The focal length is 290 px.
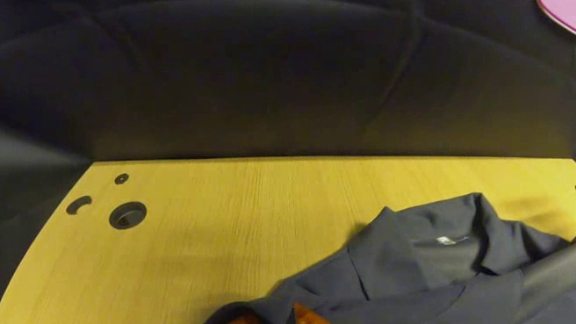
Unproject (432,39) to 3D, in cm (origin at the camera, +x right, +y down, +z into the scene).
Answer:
(16.2, -16.0, 26.0)

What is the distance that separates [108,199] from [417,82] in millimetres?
449

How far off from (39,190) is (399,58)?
1.996 feet

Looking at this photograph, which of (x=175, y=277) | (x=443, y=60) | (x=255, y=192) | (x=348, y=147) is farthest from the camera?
(x=348, y=147)

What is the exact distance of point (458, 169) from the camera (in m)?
0.41

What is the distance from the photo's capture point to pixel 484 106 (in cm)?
33.4

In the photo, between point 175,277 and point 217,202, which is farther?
point 217,202

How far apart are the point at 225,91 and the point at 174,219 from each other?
0.18 meters

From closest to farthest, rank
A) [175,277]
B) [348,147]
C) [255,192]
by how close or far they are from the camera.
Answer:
[175,277] < [255,192] < [348,147]

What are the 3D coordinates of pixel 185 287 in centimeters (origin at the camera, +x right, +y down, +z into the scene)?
(-9.9, 13.6, 23.3)

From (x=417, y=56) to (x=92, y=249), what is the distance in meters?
0.46

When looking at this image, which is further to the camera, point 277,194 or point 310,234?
point 277,194

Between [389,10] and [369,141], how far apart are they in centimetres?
21.7

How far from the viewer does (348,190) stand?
36.8 centimetres

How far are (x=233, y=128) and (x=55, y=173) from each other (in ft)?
1.14

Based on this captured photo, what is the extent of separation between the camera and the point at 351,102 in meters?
0.34

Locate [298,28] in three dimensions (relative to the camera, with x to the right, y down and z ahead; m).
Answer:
(0.011, -0.154, 0.255)

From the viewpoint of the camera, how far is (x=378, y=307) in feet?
0.69

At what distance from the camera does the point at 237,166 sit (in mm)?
412

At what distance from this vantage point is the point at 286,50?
27.7cm

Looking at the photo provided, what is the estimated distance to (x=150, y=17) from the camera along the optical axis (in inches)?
8.87

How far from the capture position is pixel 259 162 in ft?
1.37

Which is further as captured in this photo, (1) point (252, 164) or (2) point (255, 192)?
(1) point (252, 164)
